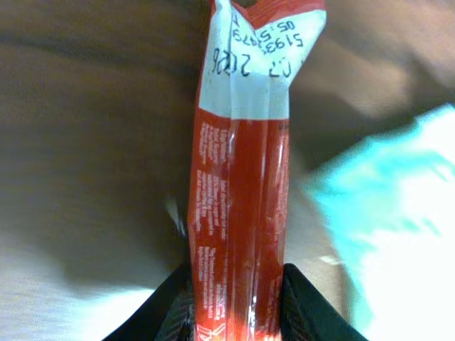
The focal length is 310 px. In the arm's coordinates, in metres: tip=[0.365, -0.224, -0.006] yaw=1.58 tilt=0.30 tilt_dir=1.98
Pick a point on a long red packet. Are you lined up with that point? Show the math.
Long red packet: pixel (263, 36)
Going straight down, the gripper lands at: (229, 280)
Error right in the image ~ 0.006 m
Error up in the image ~ 0.070 m
Image right, in the arm's axes = (cos(yaw), sin(yaw)) = (cos(1.58), sin(1.58)) = (-0.009, 1.000)
Image up, in the arm's axes = (-sin(yaw), cos(yaw)) = (-1.000, -0.009)
Move = error right * image right + error up * image up = 0.006 * (-0.009, 1.000) + 0.070 * (-1.000, -0.009) = (-0.070, 0.005) m
Target = tip + move = (0.365, -0.224) + (-0.070, 0.005) = (0.295, -0.219) m
Distance to move = sqrt((-0.070)**2 + 0.005**2) = 0.070 m
Lined up (within 0.02 m)? 0.070 >= 0.02, so no
